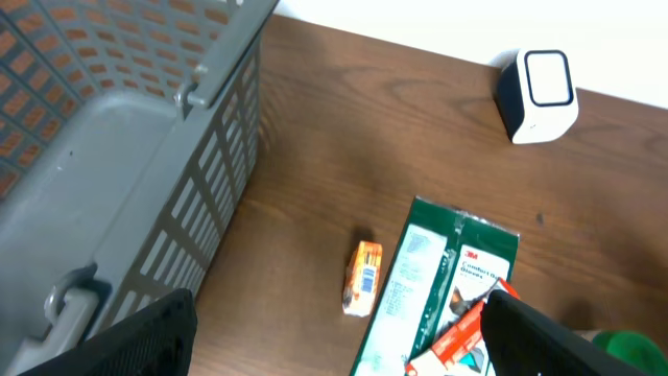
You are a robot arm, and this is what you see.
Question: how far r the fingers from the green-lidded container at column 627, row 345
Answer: about 39.4 cm

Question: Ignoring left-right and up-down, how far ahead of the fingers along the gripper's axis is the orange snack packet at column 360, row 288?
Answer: about 20.2 cm

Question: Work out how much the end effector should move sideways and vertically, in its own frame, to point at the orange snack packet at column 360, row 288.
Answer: right: 2.6 cm, down: 17.8 cm

